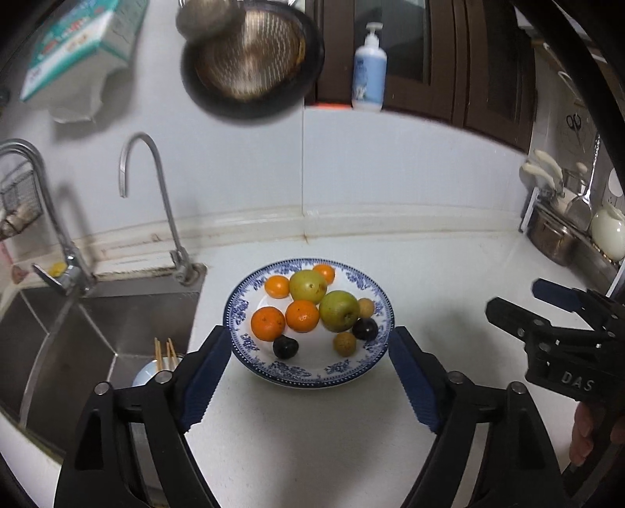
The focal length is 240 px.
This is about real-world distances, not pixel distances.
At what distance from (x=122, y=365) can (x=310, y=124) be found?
666mm

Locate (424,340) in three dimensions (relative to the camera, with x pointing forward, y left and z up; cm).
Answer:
(27.6, -14.8, -9.8)

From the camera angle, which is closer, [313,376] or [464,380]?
[464,380]

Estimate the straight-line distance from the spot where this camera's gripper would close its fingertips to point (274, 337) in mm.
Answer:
145

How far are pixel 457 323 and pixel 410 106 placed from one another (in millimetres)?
446

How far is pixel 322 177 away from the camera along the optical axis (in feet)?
1.381

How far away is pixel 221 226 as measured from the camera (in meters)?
0.430

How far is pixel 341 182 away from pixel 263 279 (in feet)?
0.767

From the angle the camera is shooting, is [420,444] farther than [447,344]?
No

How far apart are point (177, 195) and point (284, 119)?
23.8cm

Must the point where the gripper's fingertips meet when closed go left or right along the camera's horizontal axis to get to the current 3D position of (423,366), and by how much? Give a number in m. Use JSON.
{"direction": "right", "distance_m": 0.045}

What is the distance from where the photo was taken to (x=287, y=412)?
0.206 meters

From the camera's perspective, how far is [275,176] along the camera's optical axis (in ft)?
1.330

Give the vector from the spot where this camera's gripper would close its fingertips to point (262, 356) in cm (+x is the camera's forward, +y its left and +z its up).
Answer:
(11.9, 5.3, -6.7)

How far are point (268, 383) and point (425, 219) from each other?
0.465m

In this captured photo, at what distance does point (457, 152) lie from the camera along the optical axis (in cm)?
41.7

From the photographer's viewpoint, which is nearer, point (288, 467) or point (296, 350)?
point (288, 467)

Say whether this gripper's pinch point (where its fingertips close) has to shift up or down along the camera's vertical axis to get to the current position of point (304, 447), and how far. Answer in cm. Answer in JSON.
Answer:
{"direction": "down", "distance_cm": 13.4}

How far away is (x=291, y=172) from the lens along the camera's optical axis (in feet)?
1.331

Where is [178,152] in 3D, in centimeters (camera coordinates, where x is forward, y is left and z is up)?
(34.1, 23.0, 19.7)

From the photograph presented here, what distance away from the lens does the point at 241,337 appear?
0.267 meters

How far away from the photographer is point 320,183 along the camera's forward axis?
0.427 meters

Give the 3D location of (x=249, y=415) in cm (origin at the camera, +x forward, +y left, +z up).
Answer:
(20.0, 6.0, -14.9)

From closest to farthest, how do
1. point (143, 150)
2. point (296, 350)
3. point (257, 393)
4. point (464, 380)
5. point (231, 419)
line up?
point (464, 380) → point (231, 419) → point (257, 393) → point (296, 350) → point (143, 150)

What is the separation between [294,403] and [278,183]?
354mm

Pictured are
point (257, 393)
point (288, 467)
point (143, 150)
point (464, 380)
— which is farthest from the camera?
point (143, 150)

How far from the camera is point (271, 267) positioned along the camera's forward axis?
14.68 inches
